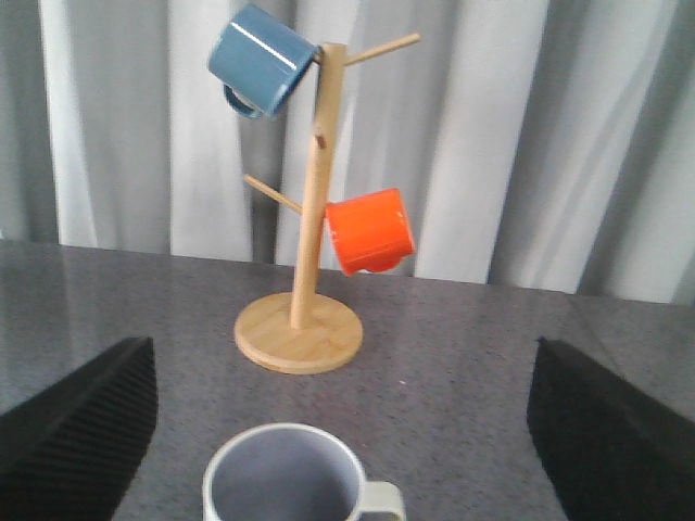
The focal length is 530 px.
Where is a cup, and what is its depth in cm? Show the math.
Position in the image: (262, 59)
Endpoints: (218, 39), (292, 89)
Size in pixels = sqrt((292 - 218)**2 + (89 - 39)**2) = 89 px
True size ~ 6.8 cm
Depth = focal length * true size / size in pixels = 530 * 6.8 / 89 = 40.5 cm
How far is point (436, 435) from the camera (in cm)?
45.2
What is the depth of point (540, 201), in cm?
65.3
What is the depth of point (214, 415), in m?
0.443
